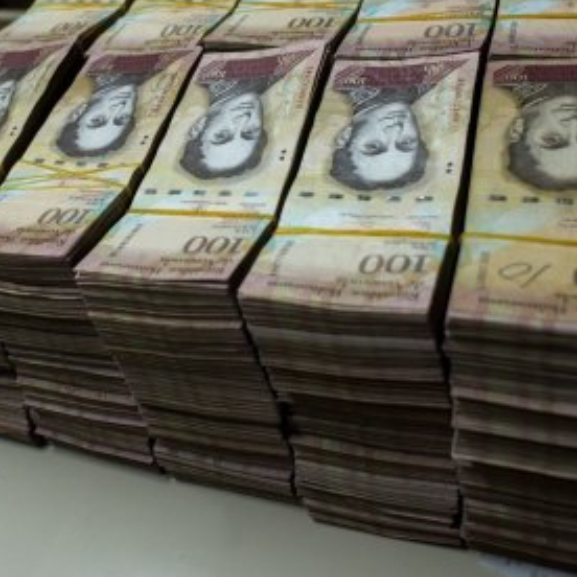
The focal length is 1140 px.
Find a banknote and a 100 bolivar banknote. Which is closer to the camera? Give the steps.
Banknote: pixel (80, 157), depth ≈ 49.2 cm
100 bolivar banknote: pixel (373, 191), depth ≈ 42.6 cm
Comparison: 42.6 < 49.2
Closer to the camera: 100 bolivar banknote
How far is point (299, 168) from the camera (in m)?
0.449
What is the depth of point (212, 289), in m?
0.402
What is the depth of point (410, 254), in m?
0.393
